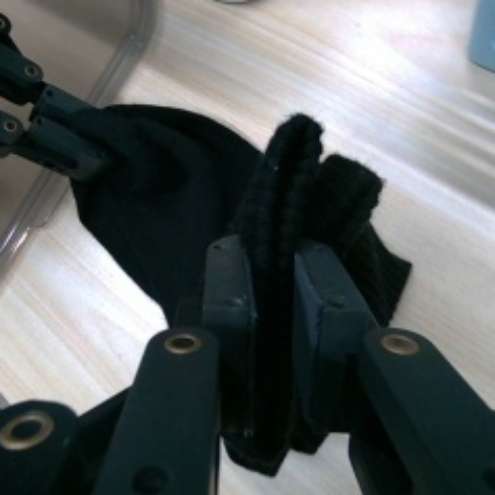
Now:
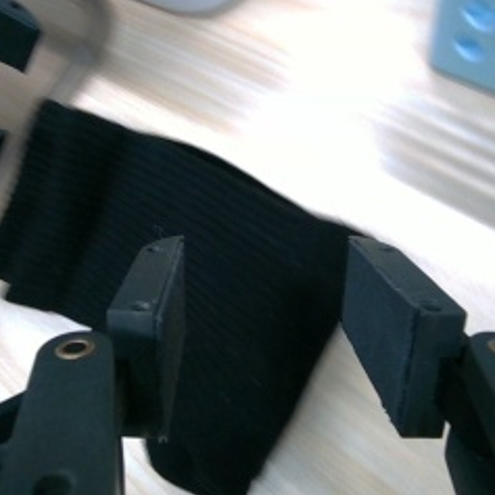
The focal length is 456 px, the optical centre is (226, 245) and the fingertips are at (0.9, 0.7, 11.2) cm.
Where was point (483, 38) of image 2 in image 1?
out of view
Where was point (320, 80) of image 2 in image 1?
[358, 71]
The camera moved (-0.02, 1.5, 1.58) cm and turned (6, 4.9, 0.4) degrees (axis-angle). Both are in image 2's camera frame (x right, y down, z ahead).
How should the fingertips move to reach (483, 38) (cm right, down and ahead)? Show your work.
Same point in image 1: out of view, so can't triangulate
Depth ≈ 14.4 cm
Right of the camera = (x - centre x) · depth / focal length = (483 - 226) · 14.4 / 456 = 8.1 cm
Down from the camera = (y - centre y) · depth / focal length = (38 - 245) · 14.4 / 456 = -6.5 cm
From the fingertips = (right, down, depth) - fingertips = (8.1, -6.5, 14.4) - (0.9, 0.7, 11.2) = (7.2, -7.2, 3.2) cm
If I closed now, would that point be between the fingertips? no
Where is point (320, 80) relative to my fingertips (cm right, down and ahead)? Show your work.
Same point in image 1: (358, 71)
Lens distortion: small
Without the rotation = (358, 71) rotated by (-6, -4.9, -0.4) degrees = (312, 126)
Disparity in y = 126 - 80 = 46 px
Pixels from centre = 126 - 245 = -119 px
Depth = (focal length · move down - pixels from centre · move ahead) / disparity = (456 · 1.5 - (-119) · 1.58) / 46 = (684 - (-188.02)) / 46 = 872.02 / 46 = 19.0 cm
Right of the camera = (x - centre x) · depth / focal length = (320 - 226) · 19.0 / 456 = 3.9 cm
Down from the camera = (y - centre y) · depth / focal length = (80 - 245) · 19.0 / 456 = -6.9 cm
From the fingertips = (right, down, depth) - fingertips = (3.9, -6.9, 19.0) - (0.9, 0.7, 11.2) = (3.0, -7.6, 7.8) cm
If I closed now, would that point be between the fingertips? no
